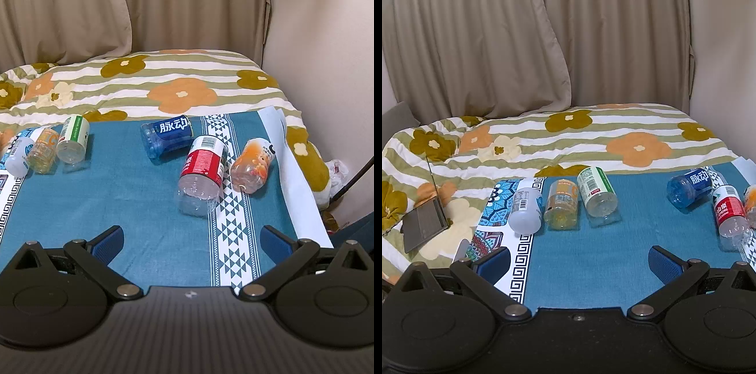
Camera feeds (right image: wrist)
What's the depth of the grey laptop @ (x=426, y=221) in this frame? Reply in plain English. Its depth is about 71.0 centimetres.
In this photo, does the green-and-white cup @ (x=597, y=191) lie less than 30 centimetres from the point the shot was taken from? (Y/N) N
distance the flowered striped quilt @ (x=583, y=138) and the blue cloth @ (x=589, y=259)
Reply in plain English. approx 75.3 centimetres
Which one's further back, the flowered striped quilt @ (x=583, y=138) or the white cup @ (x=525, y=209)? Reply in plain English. The flowered striped quilt is the farther one.
